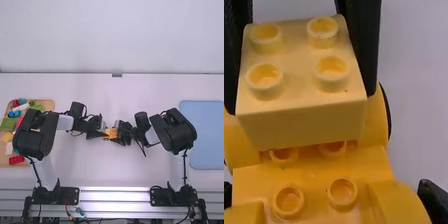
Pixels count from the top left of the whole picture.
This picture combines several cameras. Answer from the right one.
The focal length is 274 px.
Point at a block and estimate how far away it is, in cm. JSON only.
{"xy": [300, 78], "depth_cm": 7.3}
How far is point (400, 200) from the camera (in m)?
0.07
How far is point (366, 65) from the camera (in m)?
0.08
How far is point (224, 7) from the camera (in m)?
0.07
